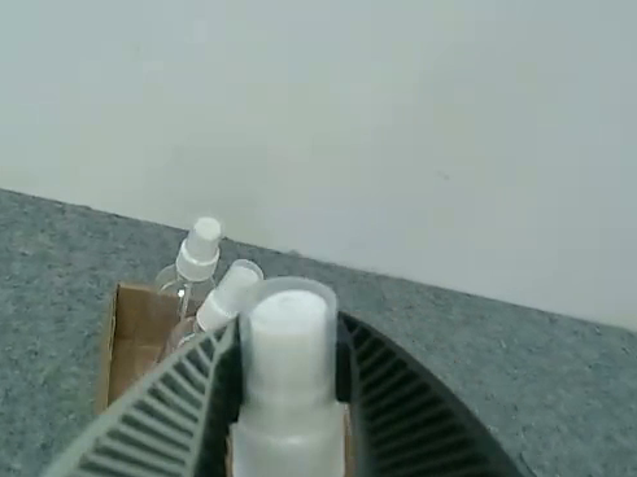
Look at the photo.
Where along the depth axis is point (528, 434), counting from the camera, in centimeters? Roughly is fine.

52 centimeters from the camera.

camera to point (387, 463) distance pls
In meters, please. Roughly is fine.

Approximately 0.09 meters.

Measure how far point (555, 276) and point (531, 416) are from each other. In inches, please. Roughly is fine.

Estimated: 7 inches.

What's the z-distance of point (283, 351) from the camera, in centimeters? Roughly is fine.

Approximately 12 centimeters.

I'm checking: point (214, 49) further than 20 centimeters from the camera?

yes

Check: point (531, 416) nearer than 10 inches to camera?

no

